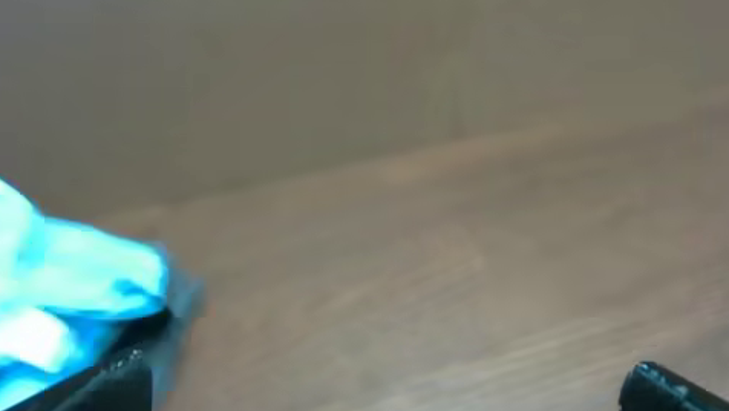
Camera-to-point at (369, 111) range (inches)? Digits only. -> 26.1
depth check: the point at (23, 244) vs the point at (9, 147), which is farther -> point at (9, 147)
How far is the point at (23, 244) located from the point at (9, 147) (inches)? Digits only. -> 9.7
